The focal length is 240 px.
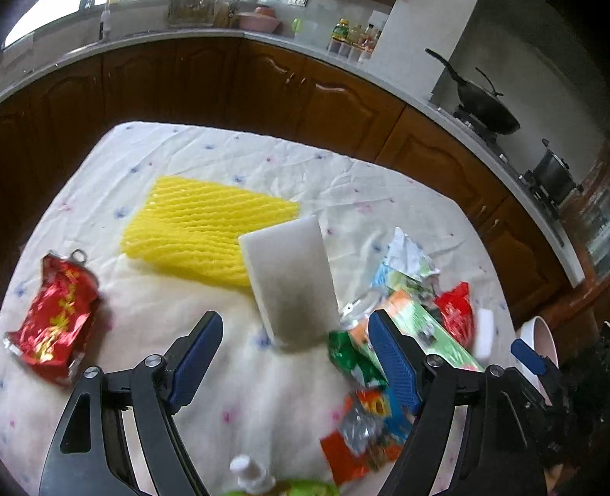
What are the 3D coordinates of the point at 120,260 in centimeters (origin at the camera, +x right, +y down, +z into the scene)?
(-15.2, 1.0, 15.3)

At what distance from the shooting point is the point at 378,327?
101 millimetres

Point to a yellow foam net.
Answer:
[204,232]

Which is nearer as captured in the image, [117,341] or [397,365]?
[397,365]

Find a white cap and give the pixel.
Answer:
(254, 476)

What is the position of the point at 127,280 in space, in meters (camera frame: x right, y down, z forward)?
(-0.138, 0.025, 0.147)

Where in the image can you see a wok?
[486, 101]

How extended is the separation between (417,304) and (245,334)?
0.120m

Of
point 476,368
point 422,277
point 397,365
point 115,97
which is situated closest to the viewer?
point 397,365

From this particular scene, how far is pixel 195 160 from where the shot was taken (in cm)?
25.2

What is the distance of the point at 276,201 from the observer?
0.691 feet

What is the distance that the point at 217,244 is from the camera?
0.557ft

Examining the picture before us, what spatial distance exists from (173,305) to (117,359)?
2.40 inches

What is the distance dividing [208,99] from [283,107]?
1.385 feet

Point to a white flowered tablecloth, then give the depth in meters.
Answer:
[169, 298], 0.153 meters

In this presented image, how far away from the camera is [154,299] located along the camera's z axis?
5.84 inches

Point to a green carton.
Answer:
[420,325]

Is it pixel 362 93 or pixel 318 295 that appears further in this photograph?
pixel 362 93

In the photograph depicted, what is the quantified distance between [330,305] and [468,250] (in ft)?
0.999

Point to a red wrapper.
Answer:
(54, 317)

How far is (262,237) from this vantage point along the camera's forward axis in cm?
13.7

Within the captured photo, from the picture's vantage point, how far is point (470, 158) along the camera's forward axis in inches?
23.22

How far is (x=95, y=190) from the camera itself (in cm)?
17.9
